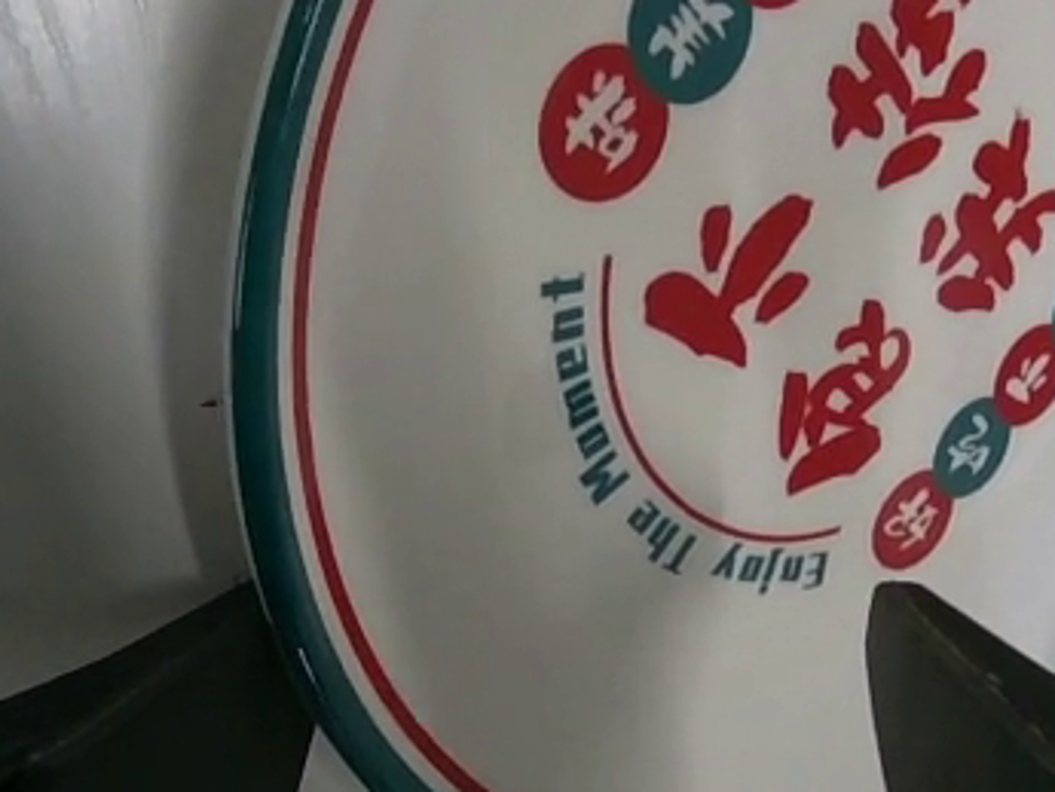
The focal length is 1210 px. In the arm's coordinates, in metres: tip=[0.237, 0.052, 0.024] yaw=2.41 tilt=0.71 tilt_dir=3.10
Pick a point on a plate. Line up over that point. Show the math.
Plate: pixel (824, 145)
Spot straight below the gripper: (538, 555)
Offset right in the picture: about 0.044 m
Offset up in the picture: about 0.049 m
Picture right, in the arm's axes = (cos(yaw), sin(yaw)) = (cos(2.41), sin(2.41)) = (-0.744, 0.668)
Picture up, in the arm's axes = (-sin(yaw), cos(yaw)) = (-0.668, -0.744)
Move = offset right * picture right + offset up * picture up = 0.044 * (-0.744, 0.668) + 0.049 * (-0.668, -0.744) = (-0.065, -0.007) m
Target = tip + move = (0.237, 0.052) + (-0.065, -0.007) = (0.172, 0.045) m
Distance to move = sqrt((-0.065)^2 + (-0.007)^2) = 0.065 m
Lined up before the move (within 0.02 m)? 0.065 >= 0.02, so no
